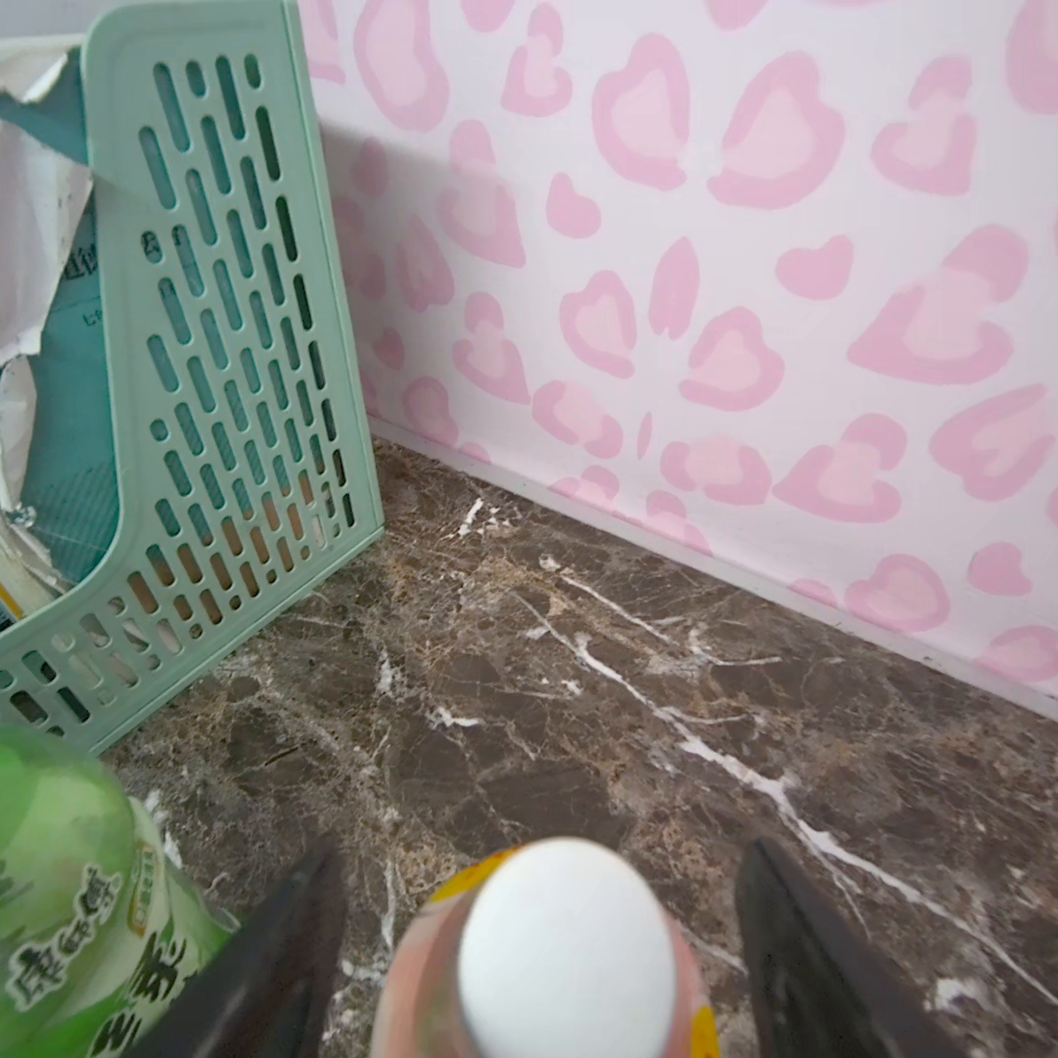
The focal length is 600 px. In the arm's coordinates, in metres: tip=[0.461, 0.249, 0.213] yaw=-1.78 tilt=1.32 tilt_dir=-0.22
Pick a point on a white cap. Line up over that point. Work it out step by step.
White cap: pixel (564, 949)
Where the gripper would land: (543, 874)
Error right in the image ≈ 0.003 m
Error up in the image ≈ -0.013 m
Image right, in the arm's axes = (cos(yaw), sin(yaw)) = (cos(-1.78), sin(-1.78)) = (-0.208, -0.978)
Image up, in the arm's axes = (-sin(yaw), cos(yaw)) = (0.978, -0.208)
Move = error right × image right + error up × image up = 0.003 × (-0.208, -0.978) + (-0.013) × (0.978, -0.208) = (-0.013, 0.000) m
Goal = tip + move = (0.461, 0.249) + (-0.013, 0.000) = (0.448, 0.249) m
Distance to move = √((-0.013)² + 0.000²) = 0.013 m
Lined up before the move (within 0.02 m)? 0.013 < 0.02, so yes
